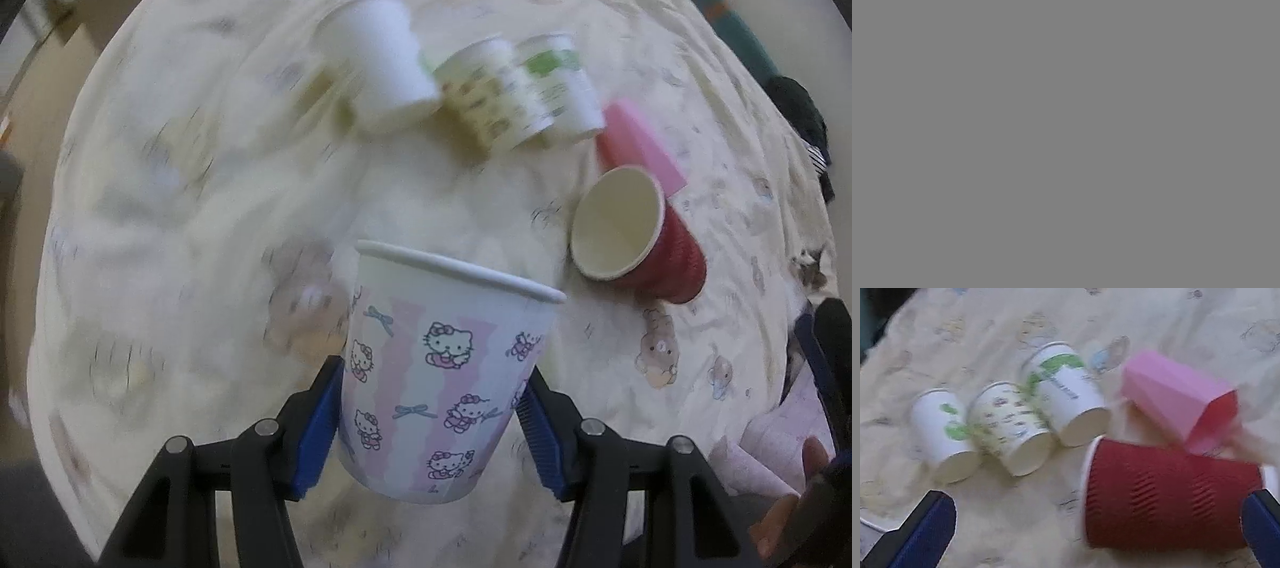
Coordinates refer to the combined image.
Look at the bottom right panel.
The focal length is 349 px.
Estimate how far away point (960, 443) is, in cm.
32.1
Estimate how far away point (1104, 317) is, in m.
0.432
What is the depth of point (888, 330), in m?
0.559
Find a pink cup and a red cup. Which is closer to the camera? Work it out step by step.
Pink cup: pixel (1176, 403), depth ≈ 27.3 cm
Red cup: pixel (1169, 504), depth ≈ 20.9 cm
Compare the depths: 20.9 < 27.3
Closer: red cup
